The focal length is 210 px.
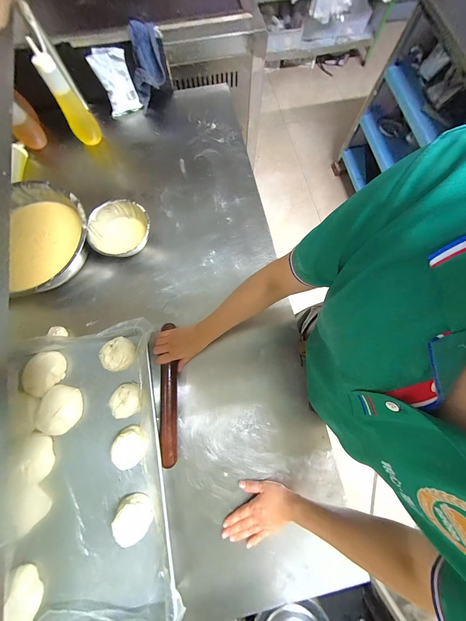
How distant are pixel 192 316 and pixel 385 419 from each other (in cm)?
44.8

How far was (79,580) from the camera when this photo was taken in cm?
43.6

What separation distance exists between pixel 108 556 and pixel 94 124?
45.77 inches

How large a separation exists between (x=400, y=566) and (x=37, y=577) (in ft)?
2.298

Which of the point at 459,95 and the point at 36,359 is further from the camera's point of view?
the point at 459,95

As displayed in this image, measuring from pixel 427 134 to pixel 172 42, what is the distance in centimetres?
128.6

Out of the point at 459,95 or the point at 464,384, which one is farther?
the point at 459,95

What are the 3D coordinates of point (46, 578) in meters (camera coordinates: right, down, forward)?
(-0.398, 0.575, 0.440)

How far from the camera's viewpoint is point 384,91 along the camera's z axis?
1140 millimetres

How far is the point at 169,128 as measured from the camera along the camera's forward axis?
2.428ft

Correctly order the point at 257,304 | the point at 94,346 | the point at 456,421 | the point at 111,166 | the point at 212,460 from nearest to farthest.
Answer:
the point at 456,421
the point at 257,304
the point at 212,460
the point at 94,346
the point at 111,166

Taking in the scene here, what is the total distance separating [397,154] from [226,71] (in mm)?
1108

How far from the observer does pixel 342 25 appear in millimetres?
1614

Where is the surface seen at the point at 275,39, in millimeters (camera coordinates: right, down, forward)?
(341, -2163, 1637)

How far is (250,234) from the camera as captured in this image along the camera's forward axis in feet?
2.060

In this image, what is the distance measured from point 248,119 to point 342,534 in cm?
144.9

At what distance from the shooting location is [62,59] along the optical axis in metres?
0.618

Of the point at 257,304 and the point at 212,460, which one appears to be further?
the point at 212,460

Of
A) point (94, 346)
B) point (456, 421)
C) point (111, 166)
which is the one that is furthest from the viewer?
point (111, 166)

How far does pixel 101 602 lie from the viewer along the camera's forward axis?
42.2cm

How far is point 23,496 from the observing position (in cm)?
45.2

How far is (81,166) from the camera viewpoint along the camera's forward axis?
76.4cm

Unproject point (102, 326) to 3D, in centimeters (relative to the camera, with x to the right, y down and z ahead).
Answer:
(-35.3, 4.2, 55.4)
